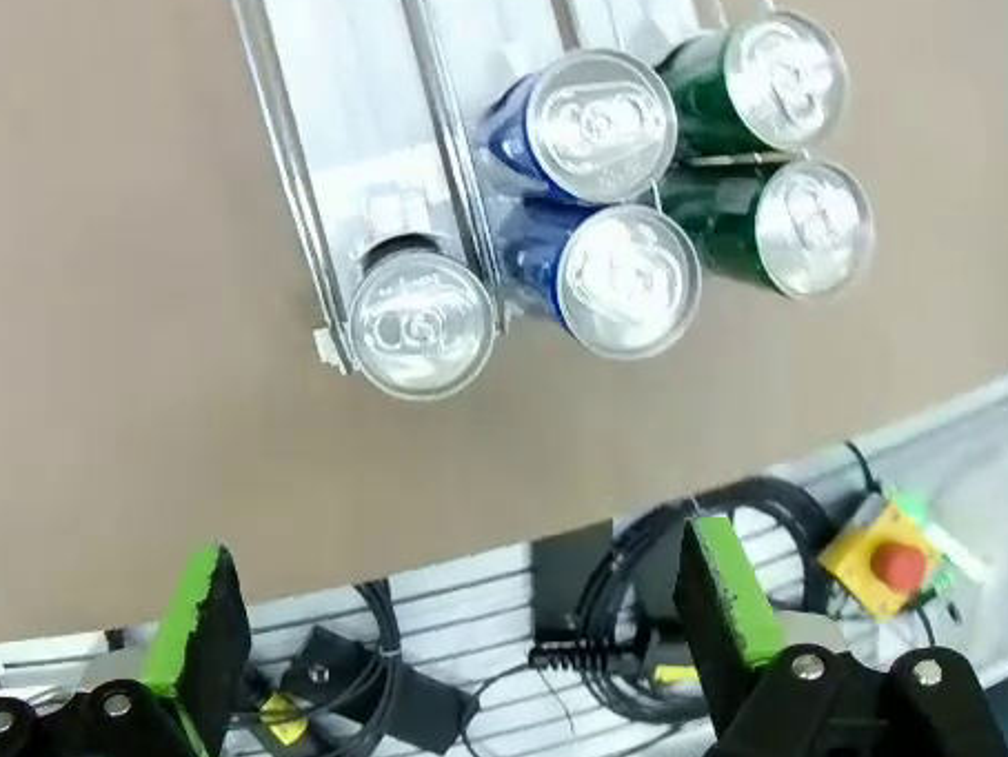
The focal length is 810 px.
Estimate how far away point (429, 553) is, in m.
0.43
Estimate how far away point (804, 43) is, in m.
0.25
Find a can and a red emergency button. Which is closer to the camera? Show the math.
Can: at (585, 127), depth ≈ 25.6 cm
Red emergency button: at (895, 564), depth ≈ 49.7 cm
Depths: 25.6 < 49.7
Closer: can
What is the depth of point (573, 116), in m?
0.26
